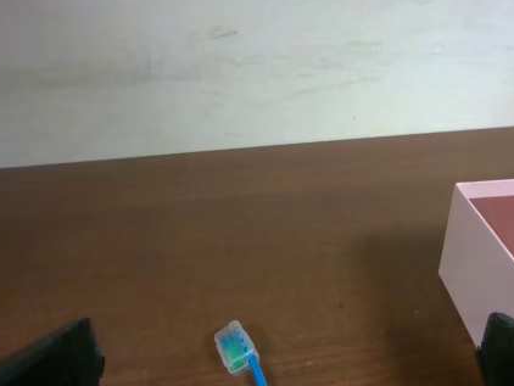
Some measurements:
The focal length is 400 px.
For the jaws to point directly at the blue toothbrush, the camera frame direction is down.
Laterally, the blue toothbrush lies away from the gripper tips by 38 mm left.
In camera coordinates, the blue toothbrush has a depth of 275 mm.
